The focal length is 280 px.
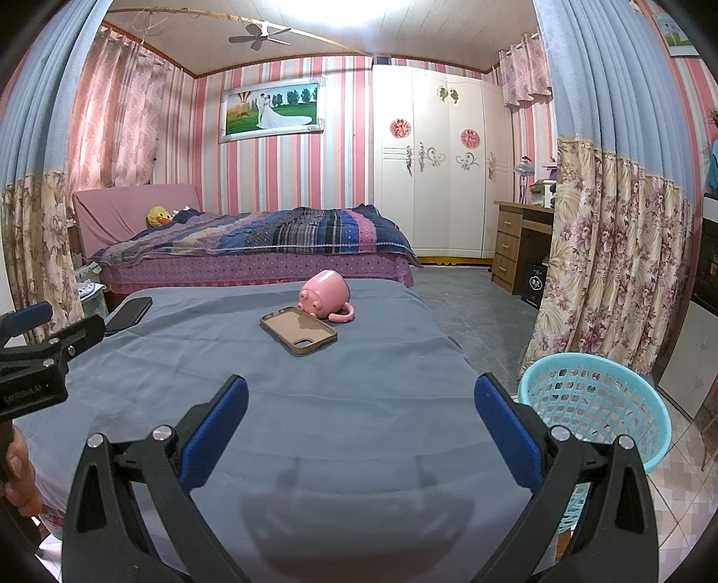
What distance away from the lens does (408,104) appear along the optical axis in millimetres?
2277

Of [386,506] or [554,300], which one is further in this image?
[554,300]

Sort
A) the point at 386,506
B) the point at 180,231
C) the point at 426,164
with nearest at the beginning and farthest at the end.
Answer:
the point at 386,506
the point at 180,231
the point at 426,164

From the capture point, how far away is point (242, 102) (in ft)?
8.586

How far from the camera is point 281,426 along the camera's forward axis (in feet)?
0.832

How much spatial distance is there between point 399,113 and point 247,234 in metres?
2.003

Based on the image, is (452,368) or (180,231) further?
(180,231)

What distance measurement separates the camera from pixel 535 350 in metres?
0.833

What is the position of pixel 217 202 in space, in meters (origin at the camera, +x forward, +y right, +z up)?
(3.066, -1.814, 1.175)

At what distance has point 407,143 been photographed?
241.8cm

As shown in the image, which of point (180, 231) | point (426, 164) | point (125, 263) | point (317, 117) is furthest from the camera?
point (317, 117)

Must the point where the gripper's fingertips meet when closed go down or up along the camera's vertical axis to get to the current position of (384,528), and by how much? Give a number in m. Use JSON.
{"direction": "down", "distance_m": 0.143}

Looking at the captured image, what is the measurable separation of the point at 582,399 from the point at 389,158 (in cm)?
261.6

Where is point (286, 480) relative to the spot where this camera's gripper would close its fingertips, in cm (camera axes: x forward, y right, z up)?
(6.5, -6.5, -12.5)

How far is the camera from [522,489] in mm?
164

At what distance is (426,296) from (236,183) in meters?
2.669

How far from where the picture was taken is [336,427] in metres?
0.258

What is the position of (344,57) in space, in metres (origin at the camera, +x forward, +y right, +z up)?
(2.492, -0.186, 2.954)

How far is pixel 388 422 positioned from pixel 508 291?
2193mm

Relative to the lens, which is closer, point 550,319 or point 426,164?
point 550,319

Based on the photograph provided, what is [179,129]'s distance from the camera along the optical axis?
243.4 centimetres

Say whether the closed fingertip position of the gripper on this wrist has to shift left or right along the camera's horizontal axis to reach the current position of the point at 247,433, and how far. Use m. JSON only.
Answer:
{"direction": "left", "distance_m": 0.116}

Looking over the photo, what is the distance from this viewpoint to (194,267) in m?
1.322

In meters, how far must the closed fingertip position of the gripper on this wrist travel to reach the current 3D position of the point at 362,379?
0.213

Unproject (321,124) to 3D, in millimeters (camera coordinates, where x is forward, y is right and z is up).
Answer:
(2823, -449, 2014)

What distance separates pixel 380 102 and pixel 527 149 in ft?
5.281

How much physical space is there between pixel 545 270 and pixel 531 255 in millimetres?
238
